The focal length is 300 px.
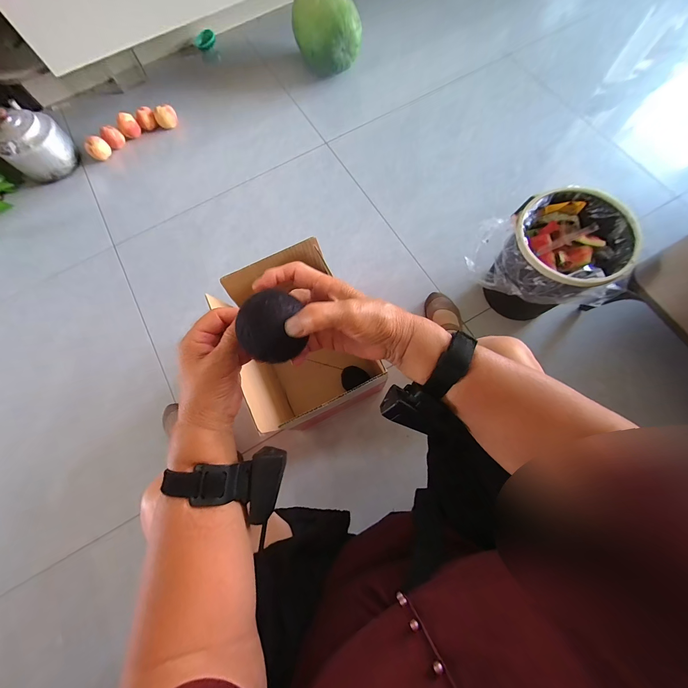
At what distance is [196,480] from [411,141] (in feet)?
3.784

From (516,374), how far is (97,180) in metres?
1.436

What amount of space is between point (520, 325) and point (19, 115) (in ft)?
5.510

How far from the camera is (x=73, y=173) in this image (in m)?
1.066

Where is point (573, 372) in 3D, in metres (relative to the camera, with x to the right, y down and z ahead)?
(0.651, 0.081, 0.839)

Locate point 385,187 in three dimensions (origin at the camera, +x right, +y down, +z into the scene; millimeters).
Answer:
(144, -544, 1031)

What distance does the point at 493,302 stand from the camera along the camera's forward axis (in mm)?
842

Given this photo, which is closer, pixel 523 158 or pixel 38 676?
pixel 38 676

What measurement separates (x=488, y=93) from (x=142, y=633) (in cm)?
160.8

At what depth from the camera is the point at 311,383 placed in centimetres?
78.6

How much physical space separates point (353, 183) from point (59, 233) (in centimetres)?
99.1

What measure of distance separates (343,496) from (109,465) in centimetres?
63.1

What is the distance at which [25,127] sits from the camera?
93.9 cm

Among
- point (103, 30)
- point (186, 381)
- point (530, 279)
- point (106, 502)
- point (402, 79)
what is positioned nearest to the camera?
point (186, 381)

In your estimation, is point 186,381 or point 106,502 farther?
point 106,502

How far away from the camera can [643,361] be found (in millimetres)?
738

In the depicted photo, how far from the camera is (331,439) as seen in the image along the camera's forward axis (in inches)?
30.45

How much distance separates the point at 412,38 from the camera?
118.4cm

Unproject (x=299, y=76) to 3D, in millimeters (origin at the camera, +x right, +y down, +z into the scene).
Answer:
(-186, -1125, 1248)

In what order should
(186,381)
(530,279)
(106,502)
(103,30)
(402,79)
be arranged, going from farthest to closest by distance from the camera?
1. (402,79)
2. (103,30)
3. (106,502)
4. (530,279)
5. (186,381)

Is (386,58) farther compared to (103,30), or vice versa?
(386,58)

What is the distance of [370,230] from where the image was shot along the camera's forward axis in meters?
0.920

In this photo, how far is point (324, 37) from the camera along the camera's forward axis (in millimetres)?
998
